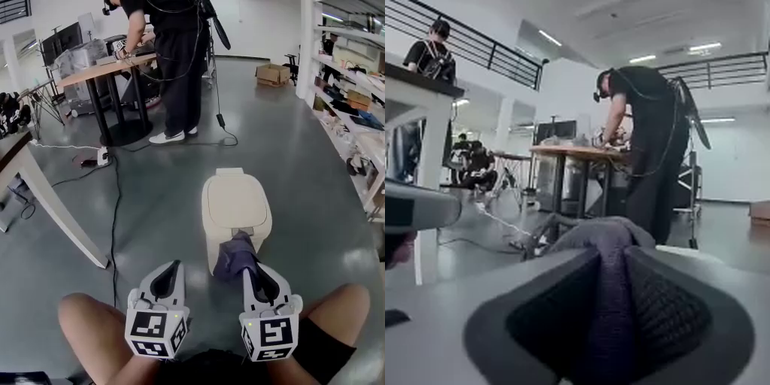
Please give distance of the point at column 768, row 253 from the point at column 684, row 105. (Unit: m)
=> 1.37 m
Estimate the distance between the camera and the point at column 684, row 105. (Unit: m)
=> 1.23 m
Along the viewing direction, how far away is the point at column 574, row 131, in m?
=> 4.45 m
